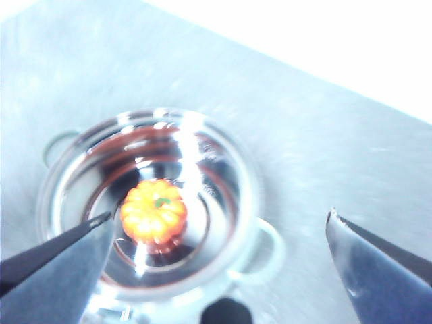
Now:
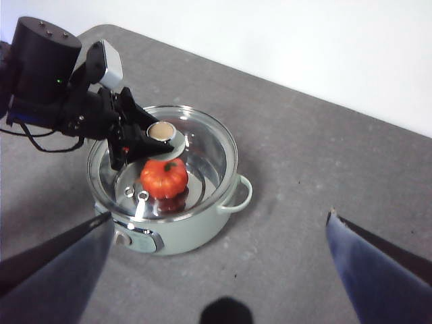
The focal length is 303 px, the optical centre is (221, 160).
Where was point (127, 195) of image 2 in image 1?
hidden
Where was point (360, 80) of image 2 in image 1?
[415, 74]
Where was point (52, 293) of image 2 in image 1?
on the gripper
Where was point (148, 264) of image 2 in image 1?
out of view
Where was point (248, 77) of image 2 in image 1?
[266, 59]
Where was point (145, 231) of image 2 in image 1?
[122, 313]
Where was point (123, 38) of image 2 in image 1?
out of view
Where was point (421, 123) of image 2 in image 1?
out of view
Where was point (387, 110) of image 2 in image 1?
out of view
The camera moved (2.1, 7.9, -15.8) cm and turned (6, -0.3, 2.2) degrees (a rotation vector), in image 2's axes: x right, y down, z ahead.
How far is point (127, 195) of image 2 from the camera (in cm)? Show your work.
In image 1: hidden, so can't triangulate
Depth by eye ≈ 55.0 cm
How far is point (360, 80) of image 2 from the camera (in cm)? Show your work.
In image 1: (415, 74)
Lens distortion: small
Without the rotation = (415, 74) rotated by (-6, 0.3, -2.2) degrees = (410, 100)
Disparity in x = 410 - 360 = 50 px
Pixels from centre = 410 - 221 = 189 px
Depth = (focal length · move right - pixels from centre · move ahead) / disparity = (303 · 2.1 - 189 · (-15.8)) / 50 = (636.3 - (-2986.2)) / 50 = 3622.5 / 50 = 72.5 cm
